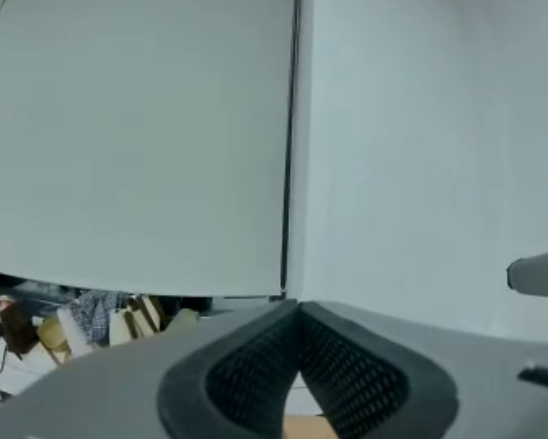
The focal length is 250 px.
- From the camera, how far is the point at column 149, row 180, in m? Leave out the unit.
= 0.964
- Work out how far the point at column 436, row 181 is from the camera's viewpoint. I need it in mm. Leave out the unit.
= 1026
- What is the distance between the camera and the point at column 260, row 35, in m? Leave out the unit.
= 1.006
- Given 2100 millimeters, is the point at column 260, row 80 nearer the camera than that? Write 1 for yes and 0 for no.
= 1
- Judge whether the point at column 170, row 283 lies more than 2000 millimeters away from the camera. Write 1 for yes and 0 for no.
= 0
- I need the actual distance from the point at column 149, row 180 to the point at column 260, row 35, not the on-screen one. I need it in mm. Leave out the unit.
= 860
